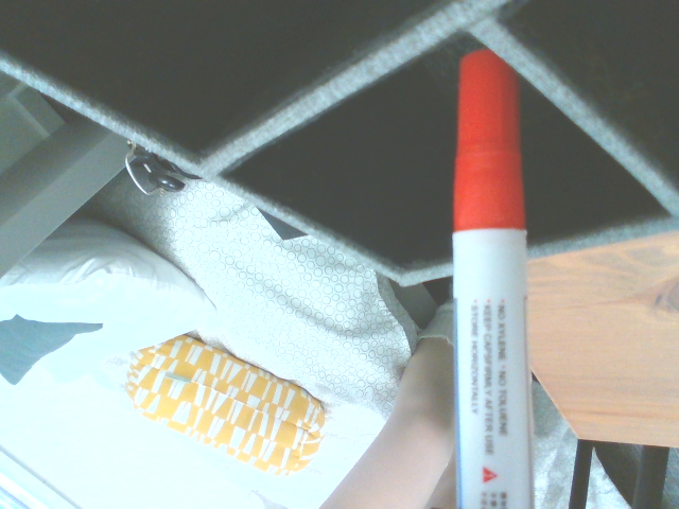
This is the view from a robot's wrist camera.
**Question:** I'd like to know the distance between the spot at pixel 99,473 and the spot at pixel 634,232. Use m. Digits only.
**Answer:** 1.904

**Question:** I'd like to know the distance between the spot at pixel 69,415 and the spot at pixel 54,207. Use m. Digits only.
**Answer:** 1.179

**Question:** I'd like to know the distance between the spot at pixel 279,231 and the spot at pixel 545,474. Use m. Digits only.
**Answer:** 0.842

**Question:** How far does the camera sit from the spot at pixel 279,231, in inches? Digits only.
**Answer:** 35.7

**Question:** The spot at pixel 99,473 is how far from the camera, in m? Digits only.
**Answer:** 1.789

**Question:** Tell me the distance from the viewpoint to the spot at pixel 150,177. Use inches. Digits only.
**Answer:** 29.1

